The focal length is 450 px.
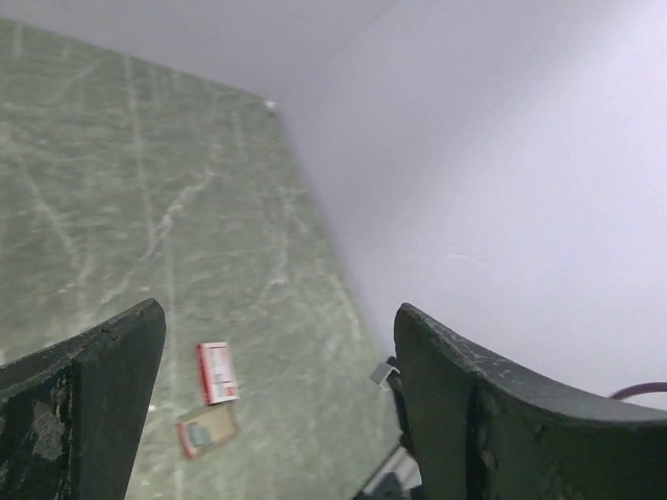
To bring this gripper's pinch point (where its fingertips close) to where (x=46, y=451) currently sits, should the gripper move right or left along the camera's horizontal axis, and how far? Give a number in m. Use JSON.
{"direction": "left", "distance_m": 0.032}

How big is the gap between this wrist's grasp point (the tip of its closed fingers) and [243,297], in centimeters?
48.2

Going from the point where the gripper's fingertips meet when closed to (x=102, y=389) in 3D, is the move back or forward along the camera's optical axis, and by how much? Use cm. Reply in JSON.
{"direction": "back", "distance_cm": 5.2}

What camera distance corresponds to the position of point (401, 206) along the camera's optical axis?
2.814ft

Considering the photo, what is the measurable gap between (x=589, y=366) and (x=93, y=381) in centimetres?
80.4

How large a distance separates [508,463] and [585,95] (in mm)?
774

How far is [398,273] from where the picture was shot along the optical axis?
0.87 metres

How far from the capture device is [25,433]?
68 mm

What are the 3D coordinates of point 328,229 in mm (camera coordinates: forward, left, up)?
(934, 12, 42)

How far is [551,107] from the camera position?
730 mm

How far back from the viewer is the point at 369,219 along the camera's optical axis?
89.2cm

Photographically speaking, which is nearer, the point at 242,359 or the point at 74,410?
the point at 74,410

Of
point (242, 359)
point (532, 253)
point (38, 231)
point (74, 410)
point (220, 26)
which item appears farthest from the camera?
point (532, 253)

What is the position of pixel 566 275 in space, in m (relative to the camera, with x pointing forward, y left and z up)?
(0.741, -0.367, -0.041)

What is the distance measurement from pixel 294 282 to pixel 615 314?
49.3cm

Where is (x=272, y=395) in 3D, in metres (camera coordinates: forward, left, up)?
(0.579, 0.080, -0.189)

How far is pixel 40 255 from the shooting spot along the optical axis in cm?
40.9

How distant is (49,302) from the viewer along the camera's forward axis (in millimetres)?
398

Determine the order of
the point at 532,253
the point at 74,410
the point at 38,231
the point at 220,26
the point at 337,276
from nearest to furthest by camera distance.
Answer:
the point at 74,410 < the point at 38,231 < the point at 220,26 < the point at 532,253 < the point at 337,276

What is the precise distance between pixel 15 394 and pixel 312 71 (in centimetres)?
93.3

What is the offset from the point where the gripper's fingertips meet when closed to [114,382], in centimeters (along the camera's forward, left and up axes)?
(-4.6, 3.4, -1.3)

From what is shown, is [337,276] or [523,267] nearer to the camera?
[523,267]

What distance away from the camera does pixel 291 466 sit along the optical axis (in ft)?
1.81

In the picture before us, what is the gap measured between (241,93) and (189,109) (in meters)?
0.18

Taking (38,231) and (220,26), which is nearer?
(38,231)

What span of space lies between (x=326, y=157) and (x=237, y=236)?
33.8 cm

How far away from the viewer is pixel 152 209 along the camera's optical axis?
1.803 ft
